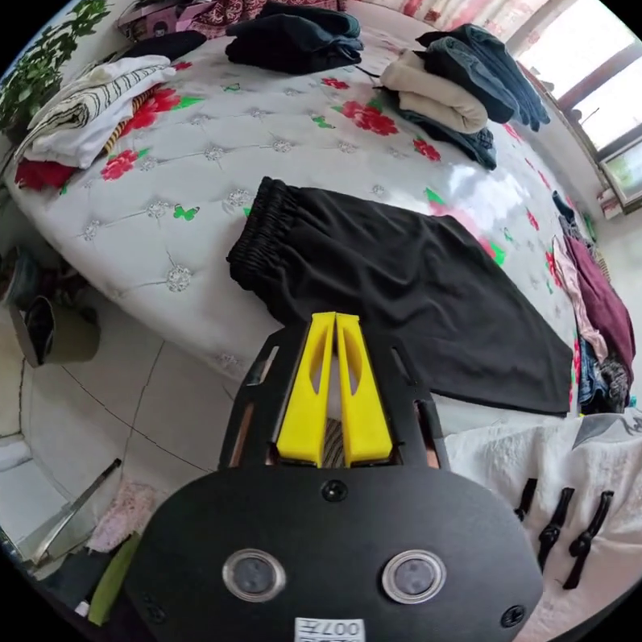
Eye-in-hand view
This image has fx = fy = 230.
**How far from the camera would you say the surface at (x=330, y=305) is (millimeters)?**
approximately 237 millimeters

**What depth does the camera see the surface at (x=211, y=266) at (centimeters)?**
approximately 26.8 centimeters

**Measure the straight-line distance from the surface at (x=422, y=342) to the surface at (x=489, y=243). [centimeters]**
approximately 33.8 centimeters

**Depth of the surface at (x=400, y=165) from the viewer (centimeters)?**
approximately 39.2 centimeters

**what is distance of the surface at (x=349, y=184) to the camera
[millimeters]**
approximately 345 millimeters

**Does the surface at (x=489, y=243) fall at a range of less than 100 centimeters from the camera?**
yep

